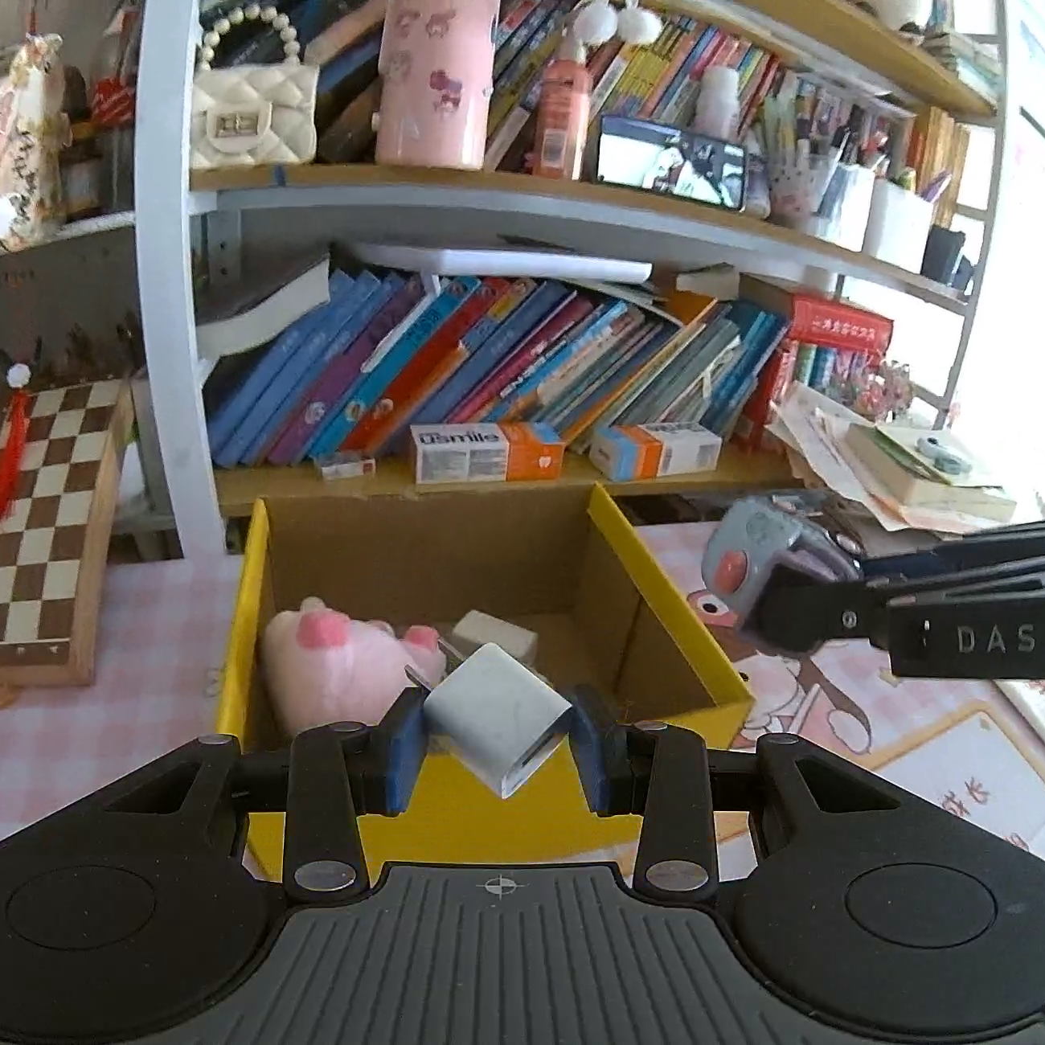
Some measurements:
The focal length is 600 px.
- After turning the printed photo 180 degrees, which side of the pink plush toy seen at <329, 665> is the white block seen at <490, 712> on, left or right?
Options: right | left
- left
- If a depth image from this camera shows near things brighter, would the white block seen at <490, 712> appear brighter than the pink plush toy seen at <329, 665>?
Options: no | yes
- yes
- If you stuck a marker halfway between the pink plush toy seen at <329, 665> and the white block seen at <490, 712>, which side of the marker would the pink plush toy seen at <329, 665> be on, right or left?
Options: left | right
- left
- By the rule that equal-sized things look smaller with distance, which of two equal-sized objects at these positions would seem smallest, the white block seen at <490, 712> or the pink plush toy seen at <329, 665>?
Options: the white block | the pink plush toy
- the pink plush toy
